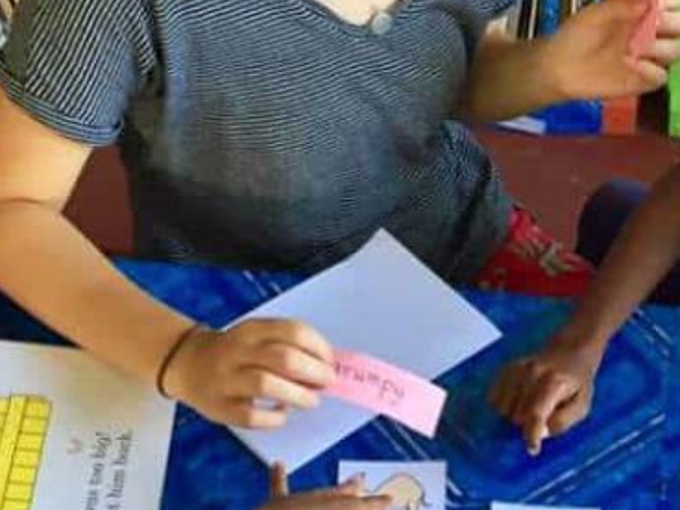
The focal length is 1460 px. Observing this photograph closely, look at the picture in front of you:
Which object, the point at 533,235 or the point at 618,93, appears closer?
the point at 618,93

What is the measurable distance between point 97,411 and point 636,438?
40 centimetres

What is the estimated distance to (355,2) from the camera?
46.5 inches

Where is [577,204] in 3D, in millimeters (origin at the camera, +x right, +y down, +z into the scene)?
(377, -82, 2314)

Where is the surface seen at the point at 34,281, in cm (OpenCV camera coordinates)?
(-22, 2, 112)

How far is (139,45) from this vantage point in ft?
3.64

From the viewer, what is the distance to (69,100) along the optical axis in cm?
109

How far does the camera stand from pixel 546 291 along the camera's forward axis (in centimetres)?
144

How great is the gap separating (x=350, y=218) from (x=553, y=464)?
0.36 m

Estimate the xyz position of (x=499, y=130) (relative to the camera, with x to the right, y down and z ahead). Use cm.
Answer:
(27, -21, 246)

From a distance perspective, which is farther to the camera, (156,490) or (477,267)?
(477,267)

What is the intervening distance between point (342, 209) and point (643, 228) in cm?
28

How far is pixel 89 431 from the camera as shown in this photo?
3.65 ft

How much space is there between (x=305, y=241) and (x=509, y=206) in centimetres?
25

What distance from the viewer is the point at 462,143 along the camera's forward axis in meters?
1.44

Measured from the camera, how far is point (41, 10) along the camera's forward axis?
3.54 feet

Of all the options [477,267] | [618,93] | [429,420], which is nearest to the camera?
[429,420]

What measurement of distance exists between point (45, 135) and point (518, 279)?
1.76 feet

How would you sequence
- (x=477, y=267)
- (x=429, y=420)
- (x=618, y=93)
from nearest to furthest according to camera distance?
(x=429, y=420), (x=618, y=93), (x=477, y=267)

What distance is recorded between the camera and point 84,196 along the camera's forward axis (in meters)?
2.35

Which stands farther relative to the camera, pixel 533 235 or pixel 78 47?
pixel 533 235

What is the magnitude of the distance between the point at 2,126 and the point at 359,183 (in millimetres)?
343

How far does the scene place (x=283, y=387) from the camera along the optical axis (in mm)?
1006
